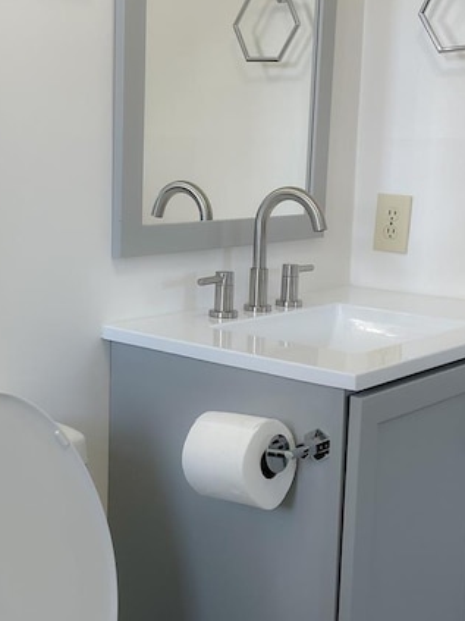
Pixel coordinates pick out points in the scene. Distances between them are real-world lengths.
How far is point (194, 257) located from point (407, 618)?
2.36ft

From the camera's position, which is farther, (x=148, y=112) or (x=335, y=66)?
(x=335, y=66)

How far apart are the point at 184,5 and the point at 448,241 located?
766 mm

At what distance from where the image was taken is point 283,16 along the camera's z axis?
187 cm

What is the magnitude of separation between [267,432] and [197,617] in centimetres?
41

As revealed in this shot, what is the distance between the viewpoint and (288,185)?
195 centimetres

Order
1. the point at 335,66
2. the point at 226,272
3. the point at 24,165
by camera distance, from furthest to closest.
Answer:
the point at 335,66 > the point at 226,272 > the point at 24,165

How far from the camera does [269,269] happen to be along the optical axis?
1.93 m

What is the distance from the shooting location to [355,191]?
7.05 ft

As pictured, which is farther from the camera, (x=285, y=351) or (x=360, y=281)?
(x=360, y=281)

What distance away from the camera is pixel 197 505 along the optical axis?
4.89ft

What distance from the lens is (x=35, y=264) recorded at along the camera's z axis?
1.46 metres

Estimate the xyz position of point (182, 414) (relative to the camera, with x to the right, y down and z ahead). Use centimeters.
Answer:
(-8, 17, 150)

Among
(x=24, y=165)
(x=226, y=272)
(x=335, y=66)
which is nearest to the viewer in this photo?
(x=24, y=165)

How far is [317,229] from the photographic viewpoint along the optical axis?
5.46 ft

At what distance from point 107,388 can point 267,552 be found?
15.6 inches

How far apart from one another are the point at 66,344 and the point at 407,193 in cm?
90

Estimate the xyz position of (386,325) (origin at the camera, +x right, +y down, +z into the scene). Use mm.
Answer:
(299, 29, 1862)

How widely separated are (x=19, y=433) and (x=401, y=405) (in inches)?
21.9

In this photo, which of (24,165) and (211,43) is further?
(211,43)

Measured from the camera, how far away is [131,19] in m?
1.53

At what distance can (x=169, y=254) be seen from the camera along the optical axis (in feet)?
5.55

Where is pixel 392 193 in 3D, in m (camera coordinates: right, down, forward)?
(0.35, -0.26, 2.09)
